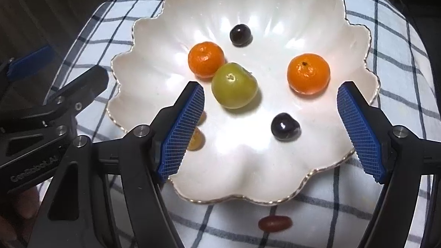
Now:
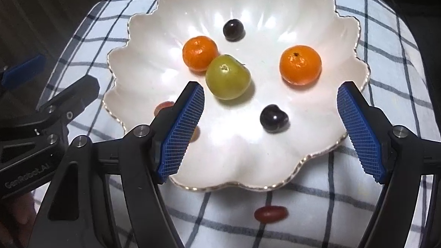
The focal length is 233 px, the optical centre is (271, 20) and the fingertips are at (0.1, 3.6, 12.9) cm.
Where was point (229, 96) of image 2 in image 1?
[235, 105]
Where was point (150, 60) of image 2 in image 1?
[154, 65]
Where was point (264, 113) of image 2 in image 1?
[274, 122]
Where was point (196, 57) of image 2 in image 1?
[202, 63]
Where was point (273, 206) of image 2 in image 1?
[277, 216]
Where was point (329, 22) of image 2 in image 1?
[339, 29]
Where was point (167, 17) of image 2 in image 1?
[172, 21]
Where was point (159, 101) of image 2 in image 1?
[163, 106]
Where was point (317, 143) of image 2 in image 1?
[324, 157]
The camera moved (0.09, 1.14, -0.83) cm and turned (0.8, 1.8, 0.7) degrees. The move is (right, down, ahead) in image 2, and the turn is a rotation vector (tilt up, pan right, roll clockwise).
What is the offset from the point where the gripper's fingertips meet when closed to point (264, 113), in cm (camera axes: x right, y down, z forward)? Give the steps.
Match in image 1: (274, 122)
Lens distortion: too large to triangulate
Depth by eye ≈ 21.3 cm
Right of the camera ≈ -0.6 cm
Down from the camera ≈ 9.0 cm
From the fingertips = (right, down, depth) − fingertips = (-0.6, 9.0, 21.3) − (0.1, 3.6, 12.9) = (-0.7, 5.4, 8.4) cm
Between the fingers? no
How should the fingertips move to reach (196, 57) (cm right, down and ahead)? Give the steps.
Match in image 1: (202, 63)
Lens distortion: too large to triangulate
Depth by eye ≈ 25.6 cm
Right of the camera ≈ -8.6 cm
Down from the camera ≈ 4.2 cm
From the fingertips = (right, down, depth) − fingertips = (-8.6, 4.2, 25.6) − (0.1, 3.6, 12.9) = (-8.7, 0.6, 12.7) cm
Between the fingers? no
